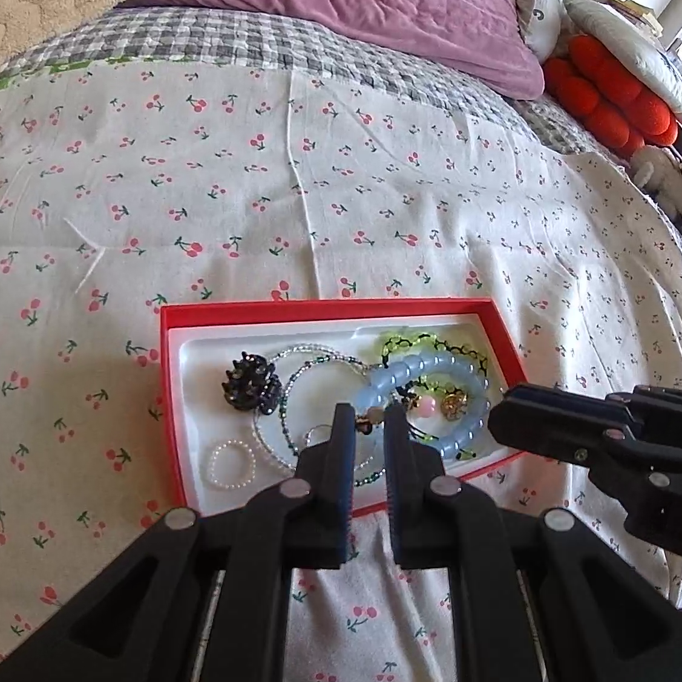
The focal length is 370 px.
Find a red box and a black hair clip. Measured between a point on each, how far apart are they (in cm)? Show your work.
Red box: at (173, 400), depth ≈ 12.7 cm
Black hair clip: at (252, 384), depth ≈ 13.9 cm
Gap in the image plane ≈ 3.0 cm
Depth gap = 13.9 − 12.7 = 1.2 cm
Distance = √(gap in the image plane² + depth gap²) = √(3.0² + 1.2²) = 3.2 cm
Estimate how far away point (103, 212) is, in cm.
18.1
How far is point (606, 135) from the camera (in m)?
0.694
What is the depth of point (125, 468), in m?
0.133
